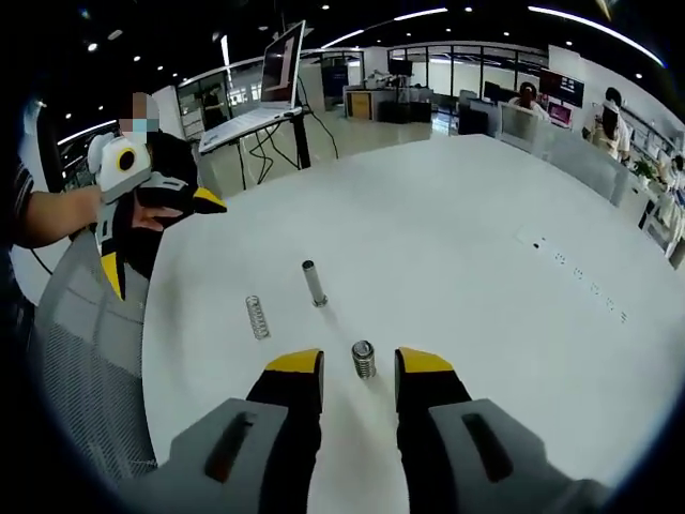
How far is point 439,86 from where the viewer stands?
12.918 ft

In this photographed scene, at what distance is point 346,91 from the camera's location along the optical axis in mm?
4000

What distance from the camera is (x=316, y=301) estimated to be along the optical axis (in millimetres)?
237

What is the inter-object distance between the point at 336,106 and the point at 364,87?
845mm

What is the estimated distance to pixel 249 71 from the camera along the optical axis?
10.895ft

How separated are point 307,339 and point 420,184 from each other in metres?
0.36

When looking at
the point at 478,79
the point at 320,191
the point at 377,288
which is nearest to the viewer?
the point at 377,288

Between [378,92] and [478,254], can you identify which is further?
[378,92]

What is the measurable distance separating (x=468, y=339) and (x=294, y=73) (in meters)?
0.60

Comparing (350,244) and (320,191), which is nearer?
(350,244)

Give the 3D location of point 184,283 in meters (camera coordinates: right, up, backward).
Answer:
(-0.258, -0.047, -0.278)

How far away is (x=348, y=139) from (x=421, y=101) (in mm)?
2289

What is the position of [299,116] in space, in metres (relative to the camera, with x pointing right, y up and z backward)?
(-0.127, 0.331, -0.467)

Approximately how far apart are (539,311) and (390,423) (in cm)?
20.9

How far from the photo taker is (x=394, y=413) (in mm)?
149

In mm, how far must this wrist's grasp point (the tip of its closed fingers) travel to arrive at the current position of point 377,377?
71

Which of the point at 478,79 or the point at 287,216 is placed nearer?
the point at 287,216

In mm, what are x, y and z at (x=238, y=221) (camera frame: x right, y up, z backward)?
(-215, 60, -388)

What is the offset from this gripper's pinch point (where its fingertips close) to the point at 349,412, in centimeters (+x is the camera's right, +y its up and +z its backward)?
(-0.6, -7.0, -2.8)

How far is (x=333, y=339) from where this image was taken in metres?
0.21

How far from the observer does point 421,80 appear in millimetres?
4063

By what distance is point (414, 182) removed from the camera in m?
0.43

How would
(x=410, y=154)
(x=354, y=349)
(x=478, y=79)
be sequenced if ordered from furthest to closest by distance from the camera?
1. (x=478, y=79)
2. (x=410, y=154)
3. (x=354, y=349)

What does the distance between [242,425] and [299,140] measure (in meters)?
0.80

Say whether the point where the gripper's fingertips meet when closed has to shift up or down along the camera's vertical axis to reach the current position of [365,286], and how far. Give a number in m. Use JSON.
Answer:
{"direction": "up", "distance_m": 0.024}

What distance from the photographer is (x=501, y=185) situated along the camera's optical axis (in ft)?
1.37

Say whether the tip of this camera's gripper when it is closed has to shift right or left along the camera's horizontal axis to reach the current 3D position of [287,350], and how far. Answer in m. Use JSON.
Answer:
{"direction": "left", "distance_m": 0.067}
